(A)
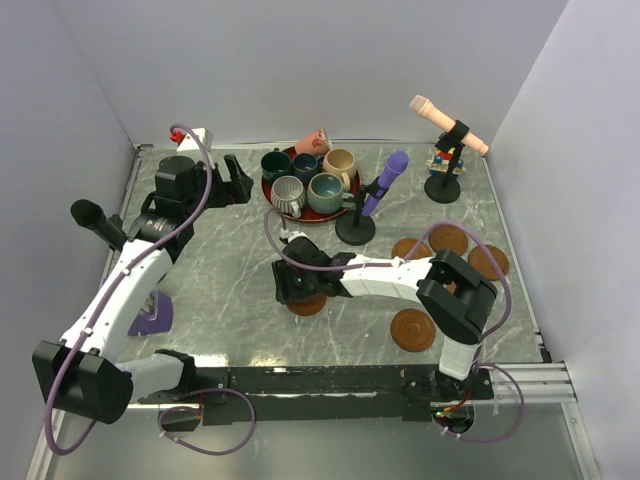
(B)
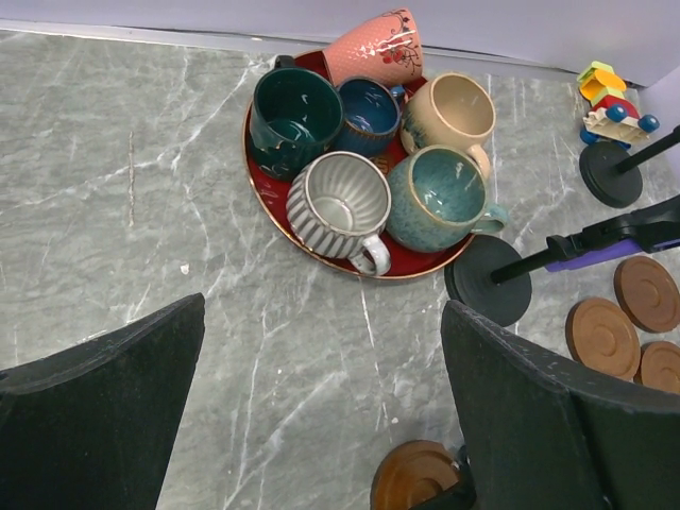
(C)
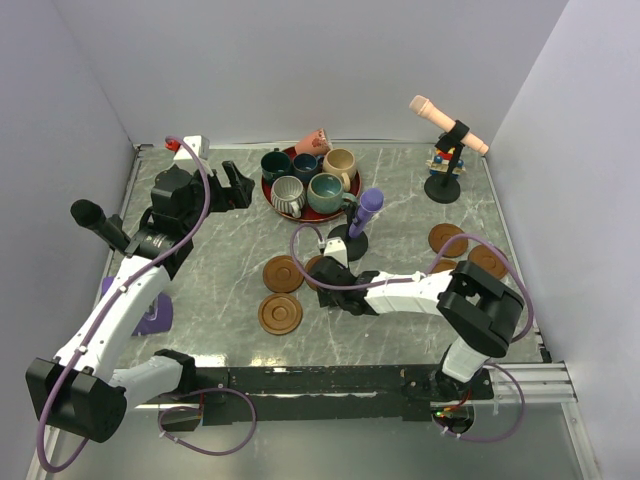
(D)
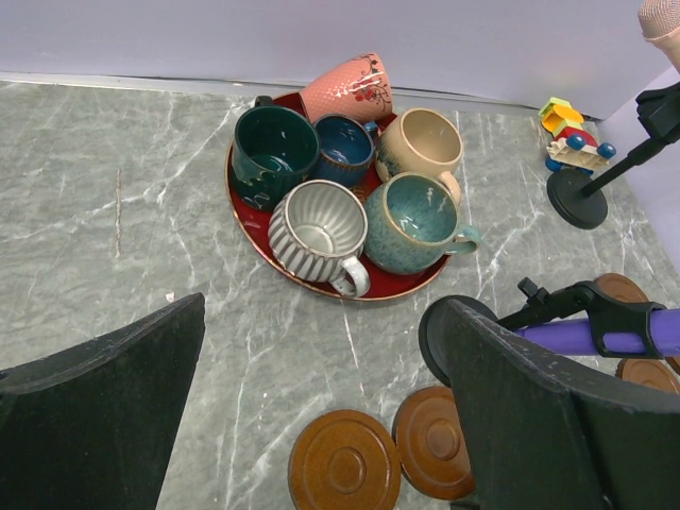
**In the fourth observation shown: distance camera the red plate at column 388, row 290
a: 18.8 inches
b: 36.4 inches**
a

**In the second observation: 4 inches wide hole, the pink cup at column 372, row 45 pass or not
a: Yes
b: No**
a

